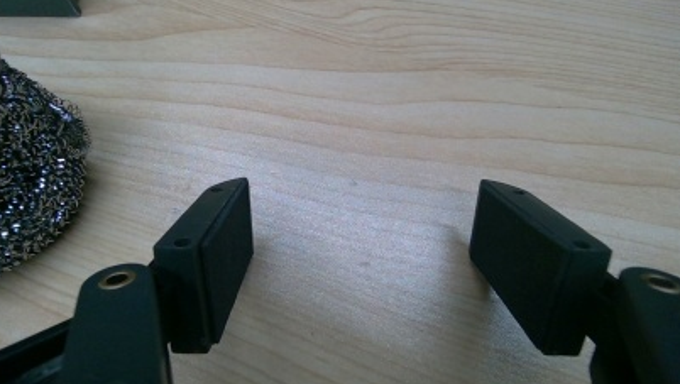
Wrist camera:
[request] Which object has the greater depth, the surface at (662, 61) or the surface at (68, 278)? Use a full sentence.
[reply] Of the surface at (662, 61) and the surface at (68, 278), the one farther from the camera is the surface at (662, 61).
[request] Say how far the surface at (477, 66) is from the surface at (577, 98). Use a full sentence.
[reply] The Euclidean distance from the surface at (477, 66) to the surface at (577, 98) measures 39 millimetres.
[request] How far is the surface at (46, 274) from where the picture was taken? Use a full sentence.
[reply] The surface at (46, 274) has a depth from the camera of 101 millimetres.
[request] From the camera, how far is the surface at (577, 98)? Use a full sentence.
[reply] The distance from the camera to the surface at (577, 98) comes out to 140 millimetres.
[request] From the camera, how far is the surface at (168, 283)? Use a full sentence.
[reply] The z-distance from the camera to the surface at (168, 283) is 64 millimetres.
